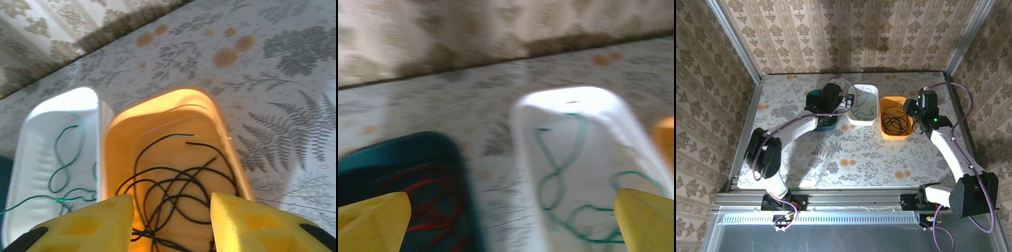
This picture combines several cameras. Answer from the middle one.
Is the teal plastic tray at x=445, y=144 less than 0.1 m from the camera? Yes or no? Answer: no
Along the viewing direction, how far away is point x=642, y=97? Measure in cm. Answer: Around 37.7 cm.
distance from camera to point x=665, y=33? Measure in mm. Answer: I'd estimate 500 mm.
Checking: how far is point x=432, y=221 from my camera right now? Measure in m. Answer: About 0.254 m from the camera.
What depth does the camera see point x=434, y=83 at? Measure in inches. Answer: Looks like 15.5 in.
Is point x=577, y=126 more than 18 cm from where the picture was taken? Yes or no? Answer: yes
